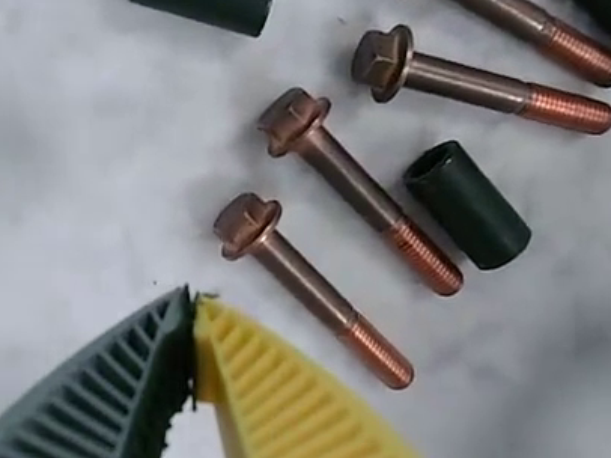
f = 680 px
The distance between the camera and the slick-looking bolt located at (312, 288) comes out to 17 cm.
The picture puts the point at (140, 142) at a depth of 16 cm.
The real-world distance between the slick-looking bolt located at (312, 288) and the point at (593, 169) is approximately 8 cm.
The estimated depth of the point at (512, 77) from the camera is 18 cm.
